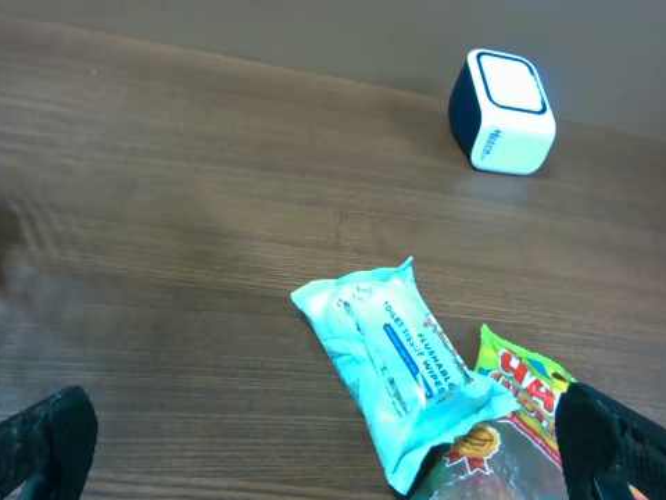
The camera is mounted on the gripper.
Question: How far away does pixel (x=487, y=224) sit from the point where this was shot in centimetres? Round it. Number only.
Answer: 42

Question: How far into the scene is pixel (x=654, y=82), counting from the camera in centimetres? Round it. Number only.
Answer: 61

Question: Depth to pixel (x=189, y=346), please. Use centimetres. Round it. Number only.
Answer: 26

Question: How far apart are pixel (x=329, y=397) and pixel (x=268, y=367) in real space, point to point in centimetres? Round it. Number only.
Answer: 4

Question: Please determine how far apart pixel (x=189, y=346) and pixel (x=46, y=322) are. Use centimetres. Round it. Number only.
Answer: 8

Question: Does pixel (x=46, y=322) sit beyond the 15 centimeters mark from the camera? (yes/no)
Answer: Yes

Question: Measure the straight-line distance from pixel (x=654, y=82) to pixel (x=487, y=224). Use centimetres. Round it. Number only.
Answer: 41

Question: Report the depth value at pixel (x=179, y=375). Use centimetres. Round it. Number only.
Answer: 25

